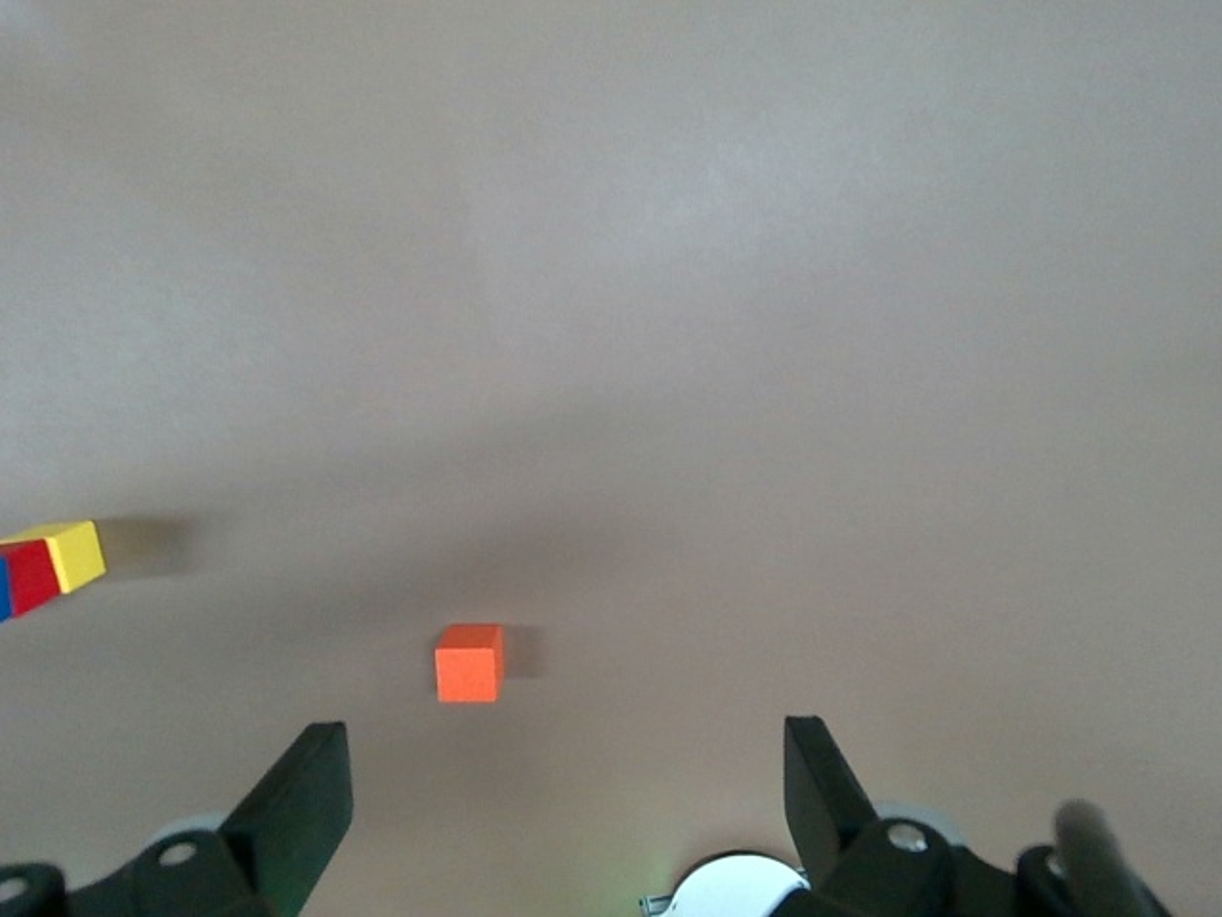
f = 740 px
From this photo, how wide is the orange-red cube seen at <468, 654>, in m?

0.056 m

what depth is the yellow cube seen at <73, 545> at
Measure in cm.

62.0 cm

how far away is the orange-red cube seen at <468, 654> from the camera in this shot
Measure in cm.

62.1 cm

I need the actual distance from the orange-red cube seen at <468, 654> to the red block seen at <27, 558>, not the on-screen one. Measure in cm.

35.2 cm

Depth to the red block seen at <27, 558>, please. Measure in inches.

22.6 in

